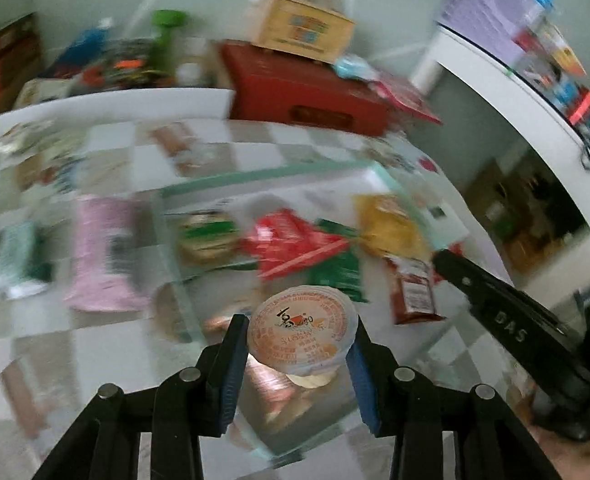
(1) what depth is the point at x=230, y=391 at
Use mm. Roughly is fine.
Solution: 78 mm.
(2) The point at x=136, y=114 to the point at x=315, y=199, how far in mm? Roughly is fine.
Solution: 269 mm.
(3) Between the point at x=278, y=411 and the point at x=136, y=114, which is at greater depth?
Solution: The point at x=136, y=114.
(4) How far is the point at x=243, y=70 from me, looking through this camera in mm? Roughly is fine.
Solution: 413 mm.
